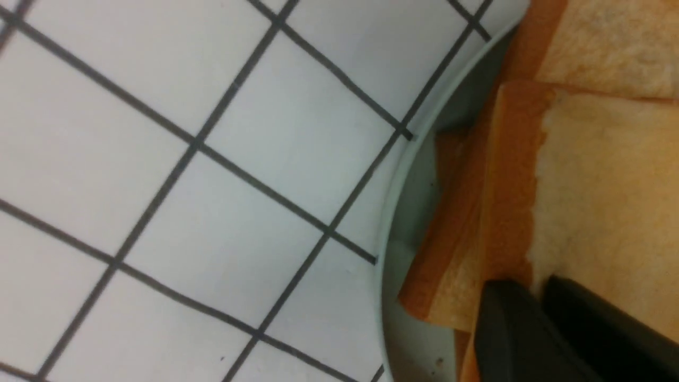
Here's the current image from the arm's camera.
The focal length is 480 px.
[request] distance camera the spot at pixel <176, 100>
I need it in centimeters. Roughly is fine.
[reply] 13 centimeters
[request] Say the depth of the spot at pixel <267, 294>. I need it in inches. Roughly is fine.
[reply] 6 inches
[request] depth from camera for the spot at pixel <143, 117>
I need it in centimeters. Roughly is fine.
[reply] 13 centimeters
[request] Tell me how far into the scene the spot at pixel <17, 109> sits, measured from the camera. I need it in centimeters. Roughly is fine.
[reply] 12 centimeters
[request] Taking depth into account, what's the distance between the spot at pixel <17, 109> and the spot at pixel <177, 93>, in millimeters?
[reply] 38 millimeters
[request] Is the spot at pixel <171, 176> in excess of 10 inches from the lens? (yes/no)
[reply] no
